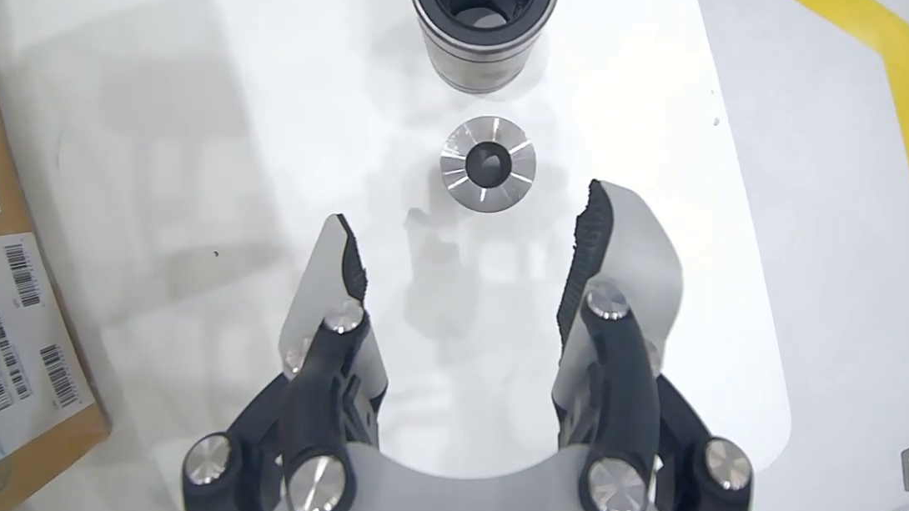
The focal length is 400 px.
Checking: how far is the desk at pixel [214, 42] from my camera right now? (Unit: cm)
About 19.7 centimetres.
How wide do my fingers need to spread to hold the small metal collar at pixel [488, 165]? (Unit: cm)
About 3.7 centimetres.
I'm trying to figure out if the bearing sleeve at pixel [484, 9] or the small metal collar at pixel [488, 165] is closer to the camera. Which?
The small metal collar.
